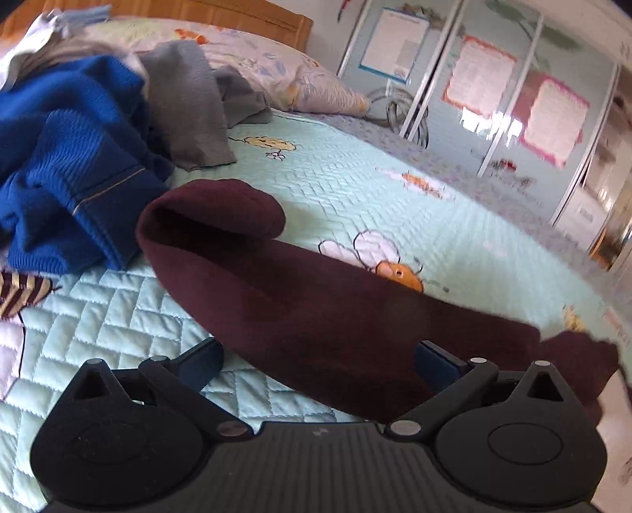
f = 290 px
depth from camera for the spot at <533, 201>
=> Approximately 1.75 metres.
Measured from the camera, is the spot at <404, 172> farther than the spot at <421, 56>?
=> No.
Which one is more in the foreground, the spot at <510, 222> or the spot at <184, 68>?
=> The spot at <184, 68>.
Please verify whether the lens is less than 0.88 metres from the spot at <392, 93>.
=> No.
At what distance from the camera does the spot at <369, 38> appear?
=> Approximately 1.82 metres.
